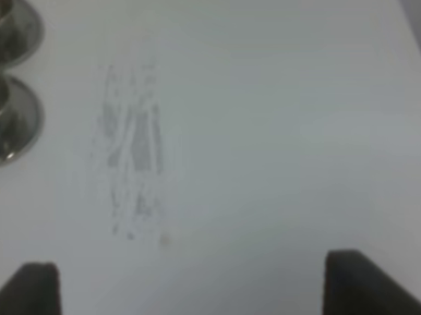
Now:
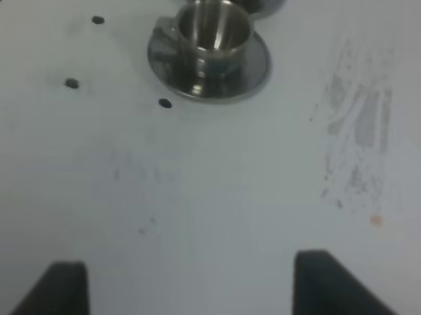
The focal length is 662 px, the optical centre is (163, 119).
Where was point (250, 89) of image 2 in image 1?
[28, 141]
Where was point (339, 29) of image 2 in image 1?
[100, 54]
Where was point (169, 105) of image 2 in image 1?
out of view
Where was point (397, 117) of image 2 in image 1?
[167, 131]
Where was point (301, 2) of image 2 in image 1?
[59, 33]
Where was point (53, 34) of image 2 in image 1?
out of view
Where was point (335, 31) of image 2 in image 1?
[97, 56]
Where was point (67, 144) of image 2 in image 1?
out of view
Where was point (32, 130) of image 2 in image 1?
out of view
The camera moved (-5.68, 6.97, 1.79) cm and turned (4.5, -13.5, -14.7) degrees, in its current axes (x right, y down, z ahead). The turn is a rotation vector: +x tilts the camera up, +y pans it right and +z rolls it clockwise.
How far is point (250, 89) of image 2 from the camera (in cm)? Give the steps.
Match in image 1: (28, 141)
Lens distortion: small
With the camera's turn undone = (28, 141) rotated by (-4.5, 13.5, 14.7) degrees = (176, 177)
Disparity in y = 177 - 89 = 88 px
Pixels from centre = 177 - 119 = 58 px
Depth = (focal length * move down - pixels from centre * move ahead) / disparity = (662 * 6.97 - 58 * 1.79) / 88 = (4614.14 - 103.82) / 88 = 4510.32 / 88 = 51.3 cm
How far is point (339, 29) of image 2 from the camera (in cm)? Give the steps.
Match in image 1: (100, 54)
Lens distortion: small
With the camera's turn undone = (100, 54) rotated by (-4.5, 13.5, 14.7) degrees = (267, 112)
Disparity in y = 112 - 29 = 83 px
Pixels from centre = 112 - 119 = -7 px
Depth = (focal length * move down - pixels from centre * move ahead) / disparity = (662 * 6.97 - (-7) * 1.79) / 83 = (4614.14 - (-12.53)) / 83 = 4626.67 / 83 = 55.7 cm
